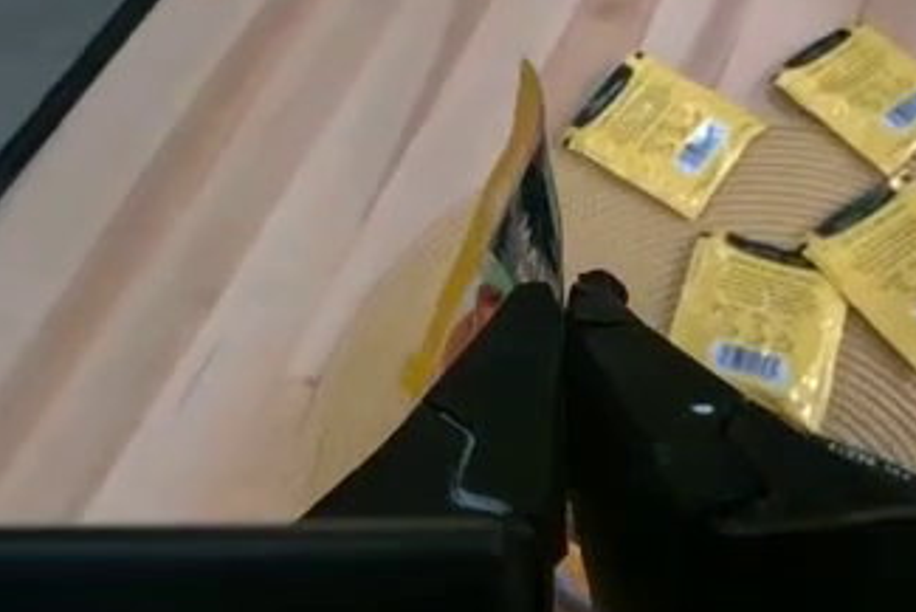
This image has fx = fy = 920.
Operator: For a two-finger grasp, how wide is the yellow paper tea sachet located at x=663, y=131? Give it in millimetres. Return JSON.
Robot: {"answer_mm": 74}
